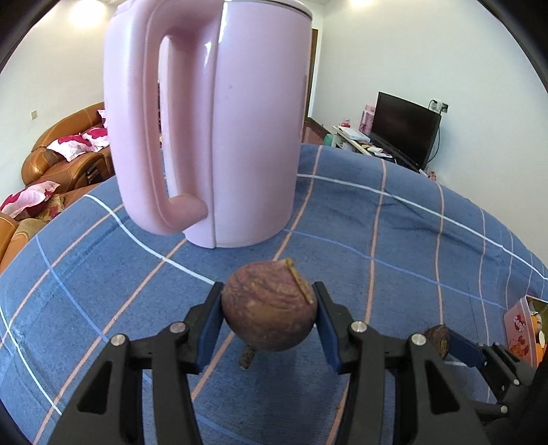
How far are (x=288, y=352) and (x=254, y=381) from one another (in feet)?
0.099

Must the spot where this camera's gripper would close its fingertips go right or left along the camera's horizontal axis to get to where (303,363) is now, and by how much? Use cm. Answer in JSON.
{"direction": "right", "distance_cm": 2.4}

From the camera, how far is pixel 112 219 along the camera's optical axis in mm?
175

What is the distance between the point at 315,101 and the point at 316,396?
4.266m

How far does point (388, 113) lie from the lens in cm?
135.6

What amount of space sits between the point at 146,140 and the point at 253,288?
0.083 m

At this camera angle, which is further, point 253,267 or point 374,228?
point 374,228

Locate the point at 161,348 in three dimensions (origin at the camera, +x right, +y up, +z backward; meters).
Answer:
(-0.038, -0.042, -0.061)

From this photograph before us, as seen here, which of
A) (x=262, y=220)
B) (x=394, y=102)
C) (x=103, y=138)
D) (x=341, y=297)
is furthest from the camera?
(x=103, y=138)

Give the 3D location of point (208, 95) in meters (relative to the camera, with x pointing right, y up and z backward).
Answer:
(-0.036, 0.084, -0.103)

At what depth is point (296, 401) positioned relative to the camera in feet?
0.318

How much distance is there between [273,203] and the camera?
7.27 inches

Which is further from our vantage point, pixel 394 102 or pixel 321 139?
pixel 321 139

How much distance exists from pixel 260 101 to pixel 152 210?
9.4 cm

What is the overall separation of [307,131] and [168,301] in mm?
3690

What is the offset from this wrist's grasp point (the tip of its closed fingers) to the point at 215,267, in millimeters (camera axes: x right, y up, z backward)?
(-45, 7, -43)

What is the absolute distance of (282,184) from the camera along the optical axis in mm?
180

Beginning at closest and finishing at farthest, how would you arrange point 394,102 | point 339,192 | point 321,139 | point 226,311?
point 226,311 → point 339,192 → point 394,102 → point 321,139

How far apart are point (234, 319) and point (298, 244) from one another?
12.3cm

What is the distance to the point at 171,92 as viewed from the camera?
0.102 meters

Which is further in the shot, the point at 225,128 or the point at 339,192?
the point at 339,192

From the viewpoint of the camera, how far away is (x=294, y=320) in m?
0.084

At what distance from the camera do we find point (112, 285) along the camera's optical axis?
141mm

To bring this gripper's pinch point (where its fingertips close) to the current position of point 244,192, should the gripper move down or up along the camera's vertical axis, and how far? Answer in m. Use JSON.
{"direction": "up", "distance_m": 0.067}

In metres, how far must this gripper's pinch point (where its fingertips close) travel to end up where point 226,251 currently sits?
0.072

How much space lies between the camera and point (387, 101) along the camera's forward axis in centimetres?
131.9

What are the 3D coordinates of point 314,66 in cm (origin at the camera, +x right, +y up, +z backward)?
(88.8, 321.4, -300.0)
